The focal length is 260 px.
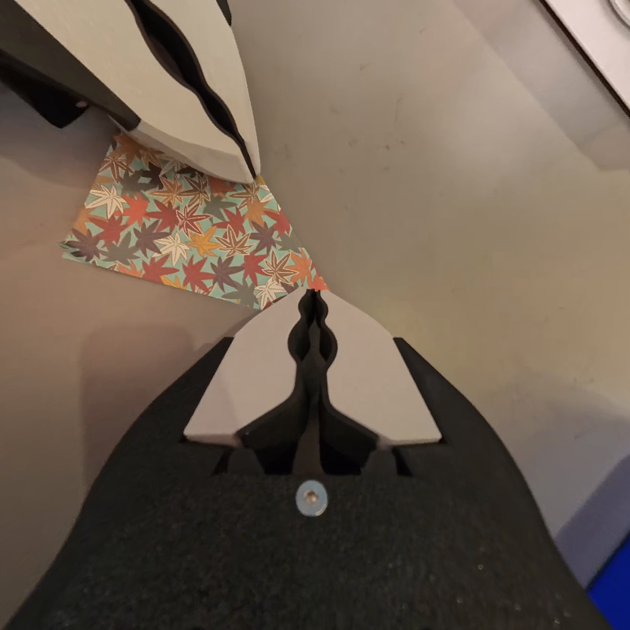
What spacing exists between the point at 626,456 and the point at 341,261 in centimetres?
20.4

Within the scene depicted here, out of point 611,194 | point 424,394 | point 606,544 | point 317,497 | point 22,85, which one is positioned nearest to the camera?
point 317,497

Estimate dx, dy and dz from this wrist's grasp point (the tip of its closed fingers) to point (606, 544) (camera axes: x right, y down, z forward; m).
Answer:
(0.163, 0.138, 0.004)

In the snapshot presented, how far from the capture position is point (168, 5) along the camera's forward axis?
94mm

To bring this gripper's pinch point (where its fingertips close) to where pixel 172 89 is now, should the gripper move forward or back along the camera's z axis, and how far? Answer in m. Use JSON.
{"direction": "back", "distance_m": 0.041}

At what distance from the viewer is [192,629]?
1.41 inches

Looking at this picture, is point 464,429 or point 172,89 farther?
point 172,89

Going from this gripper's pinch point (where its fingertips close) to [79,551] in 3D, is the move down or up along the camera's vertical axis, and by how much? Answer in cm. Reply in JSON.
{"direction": "down", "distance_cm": 5.1}

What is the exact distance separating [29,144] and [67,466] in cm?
16.1

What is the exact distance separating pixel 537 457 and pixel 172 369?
205 mm

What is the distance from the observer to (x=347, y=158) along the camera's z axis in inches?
6.31

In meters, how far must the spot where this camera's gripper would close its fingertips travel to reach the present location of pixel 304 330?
0.04

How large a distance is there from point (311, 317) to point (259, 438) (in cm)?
7.2

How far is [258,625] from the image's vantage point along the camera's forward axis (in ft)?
0.12

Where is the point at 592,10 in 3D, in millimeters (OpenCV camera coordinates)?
(207, -227, 197)

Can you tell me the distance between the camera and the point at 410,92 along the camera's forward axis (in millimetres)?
172

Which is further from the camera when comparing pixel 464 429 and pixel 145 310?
pixel 145 310

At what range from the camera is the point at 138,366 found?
0.13 m

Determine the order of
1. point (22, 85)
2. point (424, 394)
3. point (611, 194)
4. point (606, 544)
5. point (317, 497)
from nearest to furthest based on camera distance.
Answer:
point (317, 497)
point (424, 394)
point (22, 85)
point (606, 544)
point (611, 194)

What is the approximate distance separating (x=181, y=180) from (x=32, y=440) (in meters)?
0.14

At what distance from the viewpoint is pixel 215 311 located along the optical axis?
0.454ft

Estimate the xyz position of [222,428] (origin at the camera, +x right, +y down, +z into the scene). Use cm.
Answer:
(-2.3, 2.8, 6.5)

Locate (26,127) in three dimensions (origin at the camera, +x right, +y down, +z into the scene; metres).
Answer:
(-0.150, -0.098, 0.137)

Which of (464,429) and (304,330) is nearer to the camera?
(464,429)

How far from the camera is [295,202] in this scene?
15.2 cm

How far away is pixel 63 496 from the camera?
0.387ft

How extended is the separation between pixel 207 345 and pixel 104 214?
0.09 metres
